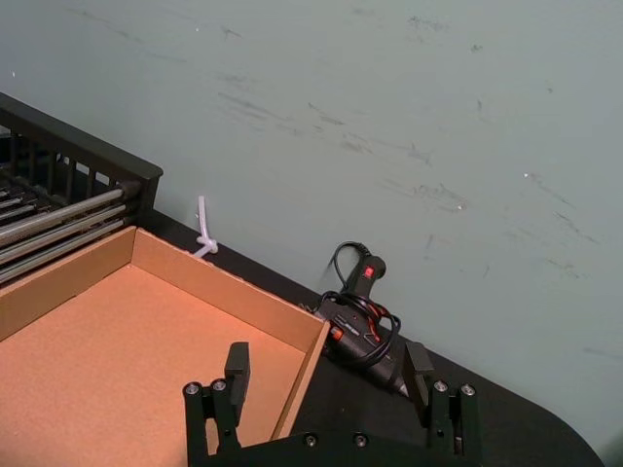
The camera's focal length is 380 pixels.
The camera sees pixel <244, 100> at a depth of 39.5 centimetres.
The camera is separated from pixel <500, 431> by 34.6 centimetres.
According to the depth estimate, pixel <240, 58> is 38.2 centimetres from the camera.
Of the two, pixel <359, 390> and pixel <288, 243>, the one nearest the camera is pixel <359, 390>.
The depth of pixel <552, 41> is 30.6 centimetres.
